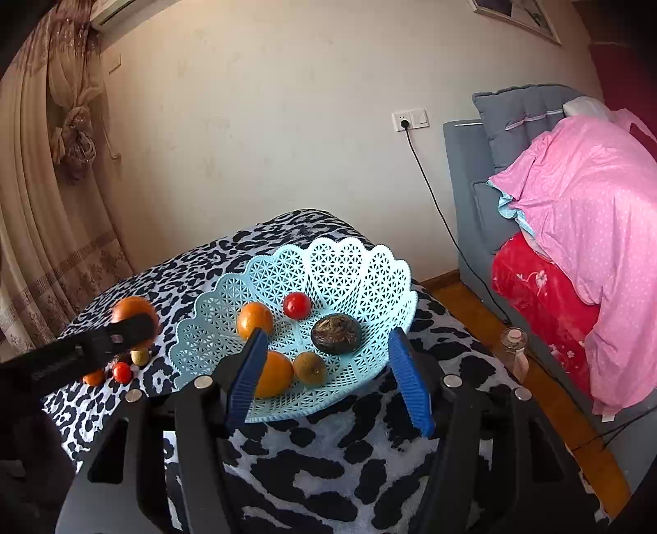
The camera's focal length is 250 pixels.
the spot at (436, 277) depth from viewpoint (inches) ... 51.5
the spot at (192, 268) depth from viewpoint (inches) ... 18.8
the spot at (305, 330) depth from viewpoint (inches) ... 9.6
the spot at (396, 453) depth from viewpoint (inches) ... 4.6
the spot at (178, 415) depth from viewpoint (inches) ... 2.2
